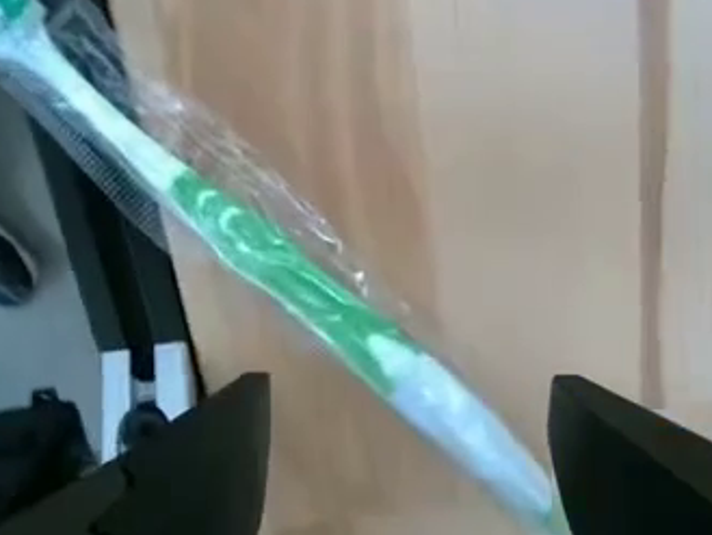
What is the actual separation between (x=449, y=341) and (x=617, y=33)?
0.07 m

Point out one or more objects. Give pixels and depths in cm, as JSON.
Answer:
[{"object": "black frame rail", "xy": [120, 302], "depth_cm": 14.6}, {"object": "green toothbrush", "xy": [236, 235], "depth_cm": 13.4}]

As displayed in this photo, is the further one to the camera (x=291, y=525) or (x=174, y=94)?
(x=291, y=525)

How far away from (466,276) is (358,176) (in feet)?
0.10

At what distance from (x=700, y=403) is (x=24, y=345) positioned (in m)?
0.88

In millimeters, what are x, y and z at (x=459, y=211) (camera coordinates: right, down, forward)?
(21, -11, 143)

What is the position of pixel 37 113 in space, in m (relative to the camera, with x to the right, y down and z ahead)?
(-0.059, -0.028, 0.130)

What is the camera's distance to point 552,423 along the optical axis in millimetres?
105

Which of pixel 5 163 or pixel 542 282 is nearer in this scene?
pixel 542 282

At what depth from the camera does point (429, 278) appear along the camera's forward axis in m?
0.15

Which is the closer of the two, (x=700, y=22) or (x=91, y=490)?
(x=91, y=490)

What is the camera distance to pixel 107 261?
0.469 ft

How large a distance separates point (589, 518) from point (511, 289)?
0.07 meters

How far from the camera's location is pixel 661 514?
0.07 meters

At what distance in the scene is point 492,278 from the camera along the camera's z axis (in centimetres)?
14.9

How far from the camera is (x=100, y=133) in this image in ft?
0.43

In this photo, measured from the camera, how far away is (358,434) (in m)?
0.16

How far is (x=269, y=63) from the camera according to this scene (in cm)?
13.2
